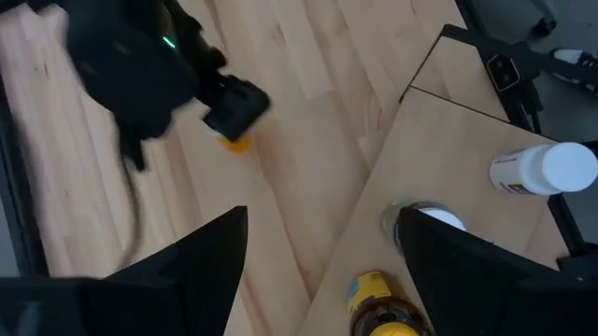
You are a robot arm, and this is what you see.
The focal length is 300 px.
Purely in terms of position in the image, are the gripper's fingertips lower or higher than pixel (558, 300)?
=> Higher.
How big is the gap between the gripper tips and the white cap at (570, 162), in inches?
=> 10.6 inches.
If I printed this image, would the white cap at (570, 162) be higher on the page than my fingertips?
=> Yes.
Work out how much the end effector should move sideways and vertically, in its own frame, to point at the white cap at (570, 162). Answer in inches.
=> Right: 8.8 inches / down: 1.1 inches.
